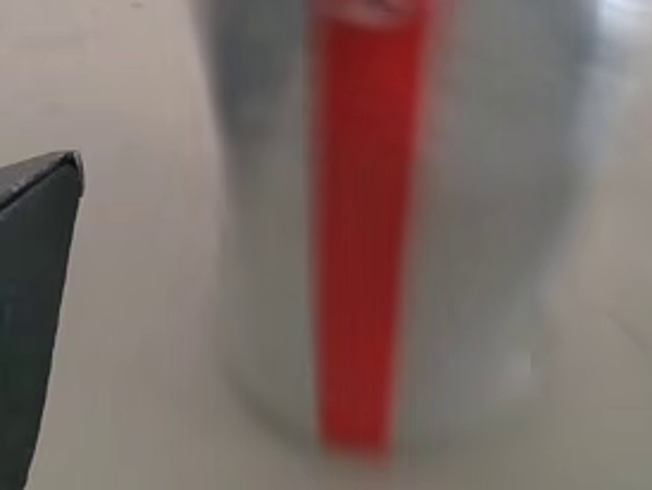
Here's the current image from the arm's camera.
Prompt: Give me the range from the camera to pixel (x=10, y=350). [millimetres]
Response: around 78 mm

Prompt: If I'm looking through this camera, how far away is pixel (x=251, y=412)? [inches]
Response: around 5.3 in

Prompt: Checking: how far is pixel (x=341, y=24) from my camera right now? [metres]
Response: around 0.076 m

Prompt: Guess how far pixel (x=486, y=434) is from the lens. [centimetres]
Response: around 13.5 cm

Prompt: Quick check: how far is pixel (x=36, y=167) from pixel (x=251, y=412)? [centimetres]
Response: around 5.7 cm

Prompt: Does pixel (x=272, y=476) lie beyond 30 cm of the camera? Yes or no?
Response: no

